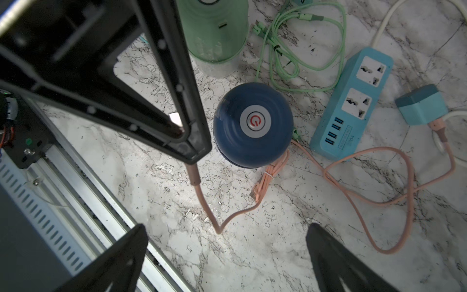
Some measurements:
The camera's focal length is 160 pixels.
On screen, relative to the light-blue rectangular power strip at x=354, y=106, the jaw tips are lower.
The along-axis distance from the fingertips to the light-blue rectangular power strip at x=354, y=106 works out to 6.8 inches.
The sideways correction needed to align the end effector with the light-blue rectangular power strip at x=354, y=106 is 7.2 inches to the right.
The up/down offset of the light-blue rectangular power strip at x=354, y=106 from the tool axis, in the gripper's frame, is 1.0 inches up.
